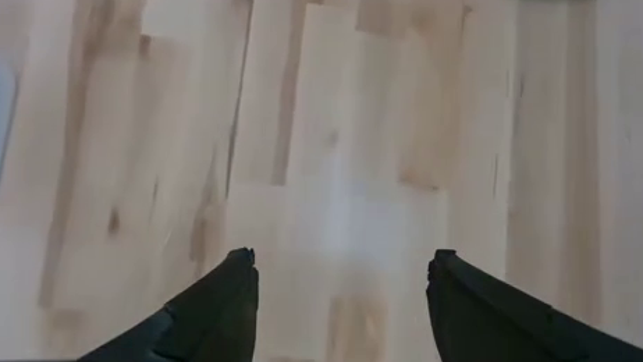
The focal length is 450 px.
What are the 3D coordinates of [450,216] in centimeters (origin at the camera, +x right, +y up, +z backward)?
(10.0, -2.8, -35.7)

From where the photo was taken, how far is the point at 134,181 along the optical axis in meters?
0.34

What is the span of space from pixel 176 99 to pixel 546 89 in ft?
0.99

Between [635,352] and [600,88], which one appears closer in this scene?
[635,352]

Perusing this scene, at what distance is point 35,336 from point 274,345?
0.582 ft

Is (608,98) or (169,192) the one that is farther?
(608,98)

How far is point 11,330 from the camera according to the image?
1.047 ft

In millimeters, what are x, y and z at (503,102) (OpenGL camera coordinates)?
(148, 64, -375)

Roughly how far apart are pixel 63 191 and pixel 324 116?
8.32 inches

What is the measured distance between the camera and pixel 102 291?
0.33 metres

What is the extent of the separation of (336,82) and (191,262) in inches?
7.15

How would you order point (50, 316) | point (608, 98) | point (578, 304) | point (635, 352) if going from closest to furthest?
point (635, 352) → point (50, 316) → point (578, 304) → point (608, 98)

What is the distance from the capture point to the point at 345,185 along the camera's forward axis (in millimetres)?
355

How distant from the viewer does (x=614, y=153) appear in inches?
14.77

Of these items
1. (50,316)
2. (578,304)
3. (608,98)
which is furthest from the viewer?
(608,98)

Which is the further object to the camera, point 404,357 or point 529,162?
point 529,162

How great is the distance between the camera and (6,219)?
13.03 inches

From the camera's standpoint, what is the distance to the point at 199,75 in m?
0.36

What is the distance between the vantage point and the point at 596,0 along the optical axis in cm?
39.5

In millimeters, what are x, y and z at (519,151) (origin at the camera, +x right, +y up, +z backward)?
(159, 24, -370)

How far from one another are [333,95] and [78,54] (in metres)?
0.21

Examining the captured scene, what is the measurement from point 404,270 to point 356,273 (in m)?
0.04

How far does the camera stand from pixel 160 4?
36.6 centimetres
